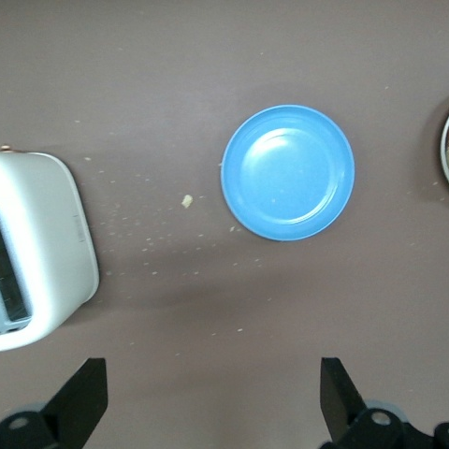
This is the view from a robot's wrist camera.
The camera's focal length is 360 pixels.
**Question:** Does the blue plate near [287, 172] have a width above 9 cm?
**Answer:** Yes.

**Question:** As seen in the frame, should the blue plate near [287, 172] be carried up or down to reach the white toaster?
**Answer:** Down.

**Question:** Which way, left or right, should the white toaster be dragged across the image to reach the blue plate near [287, 172]?
**Answer:** Right.

